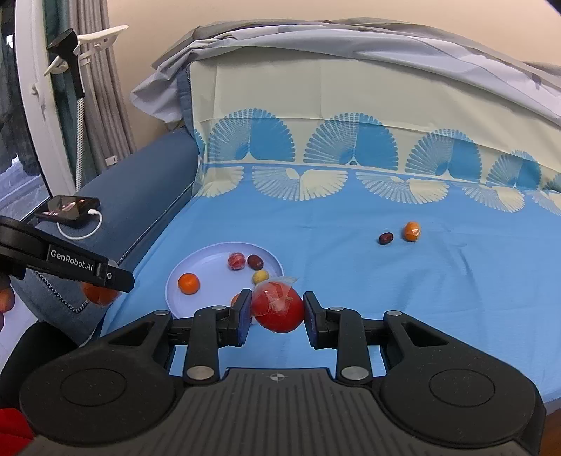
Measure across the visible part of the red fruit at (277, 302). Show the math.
Actual size ~ 2.6 cm
Edge pixels: (277, 282), (277, 332)
Size in the image = 332 - 282 = 50 px
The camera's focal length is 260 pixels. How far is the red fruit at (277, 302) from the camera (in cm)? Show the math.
Distance from the camera = focal length * actual size / size in the image = 260 * 2.6 / 50 = 13.5 cm
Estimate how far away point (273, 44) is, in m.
0.587
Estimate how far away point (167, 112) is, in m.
0.763
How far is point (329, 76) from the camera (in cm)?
62.3
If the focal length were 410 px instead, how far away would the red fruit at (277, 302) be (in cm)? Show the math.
Distance from the camera = focal length * actual size / size in the image = 410 * 2.6 / 50 = 21.3 cm
